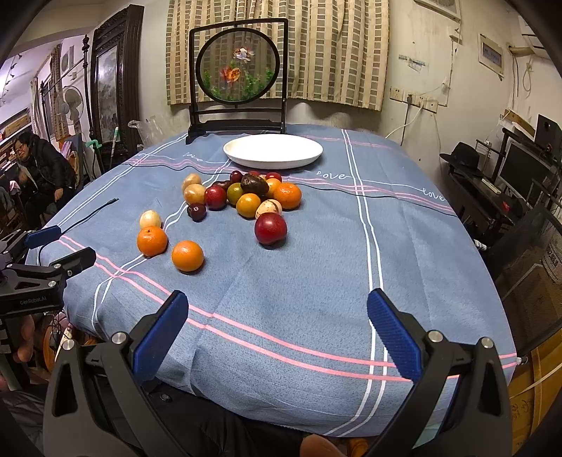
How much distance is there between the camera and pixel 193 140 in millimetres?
668

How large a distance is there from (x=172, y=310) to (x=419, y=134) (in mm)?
1525

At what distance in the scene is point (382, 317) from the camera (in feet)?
0.288

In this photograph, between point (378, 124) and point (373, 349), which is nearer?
point (373, 349)

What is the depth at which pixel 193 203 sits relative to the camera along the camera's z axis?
0.325 meters

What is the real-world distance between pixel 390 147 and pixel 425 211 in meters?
0.413

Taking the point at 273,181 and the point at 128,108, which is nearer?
the point at 273,181

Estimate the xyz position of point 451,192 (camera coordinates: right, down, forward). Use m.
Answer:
(1.264, -0.274, 1.186)

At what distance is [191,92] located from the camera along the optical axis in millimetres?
633

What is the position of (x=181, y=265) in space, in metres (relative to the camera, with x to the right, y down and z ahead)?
(-0.112, 0.041, 0.229)

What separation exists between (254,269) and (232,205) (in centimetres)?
15.6

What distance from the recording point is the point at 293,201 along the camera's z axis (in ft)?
1.109

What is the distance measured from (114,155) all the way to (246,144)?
60.66 inches

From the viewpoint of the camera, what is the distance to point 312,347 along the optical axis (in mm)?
165

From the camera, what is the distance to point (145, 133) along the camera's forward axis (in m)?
1.102

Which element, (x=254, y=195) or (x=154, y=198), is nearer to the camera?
(x=254, y=195)

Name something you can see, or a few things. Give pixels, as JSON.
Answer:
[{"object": "seated person", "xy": [38, 175]}]

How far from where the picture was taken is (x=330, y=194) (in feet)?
1.269
